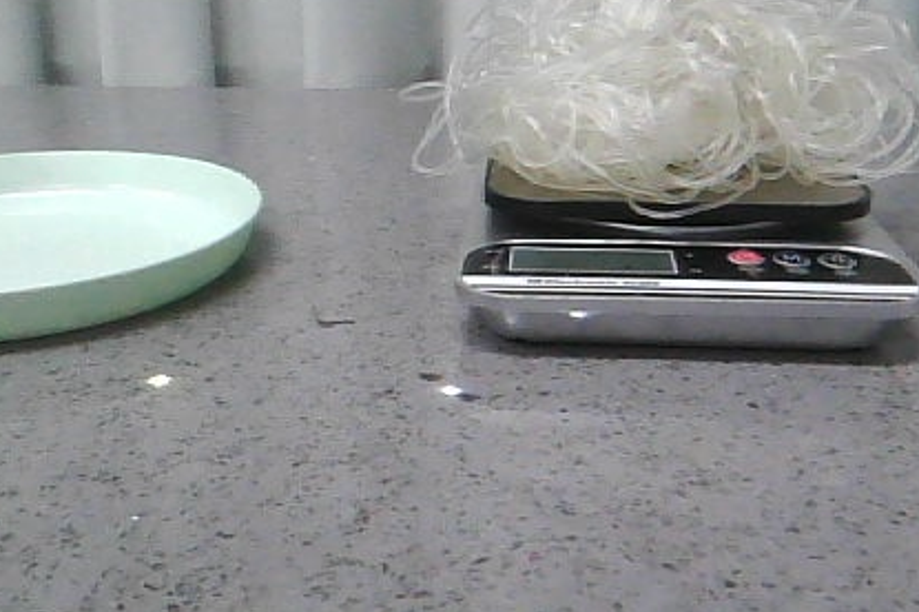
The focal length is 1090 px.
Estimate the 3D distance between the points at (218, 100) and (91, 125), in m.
0.10
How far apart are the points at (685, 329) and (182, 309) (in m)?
0.17
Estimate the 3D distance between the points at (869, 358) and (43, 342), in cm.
25.9
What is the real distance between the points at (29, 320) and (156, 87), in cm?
47.5
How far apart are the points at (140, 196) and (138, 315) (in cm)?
14.6
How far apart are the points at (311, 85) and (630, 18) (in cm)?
42.5
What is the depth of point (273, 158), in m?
0.84
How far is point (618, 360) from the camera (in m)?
0.34
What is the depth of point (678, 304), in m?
0.32
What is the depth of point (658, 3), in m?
0.39
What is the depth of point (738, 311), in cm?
32.2
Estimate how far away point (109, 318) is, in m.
0.35
